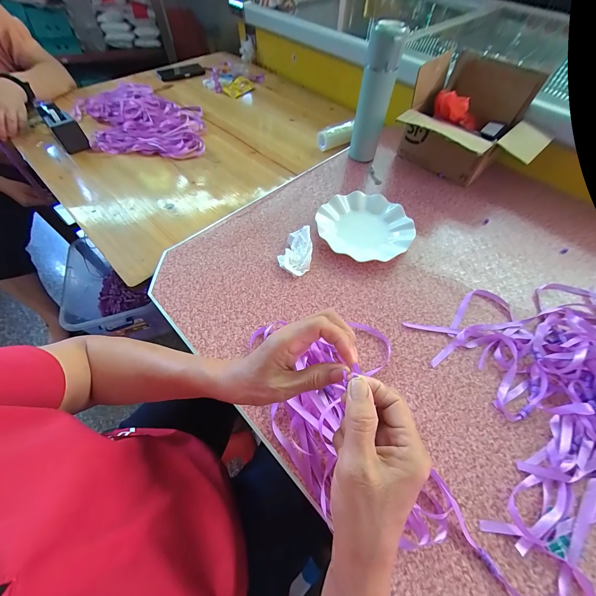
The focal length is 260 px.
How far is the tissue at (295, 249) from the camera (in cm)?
48.6
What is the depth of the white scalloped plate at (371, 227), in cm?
52.5
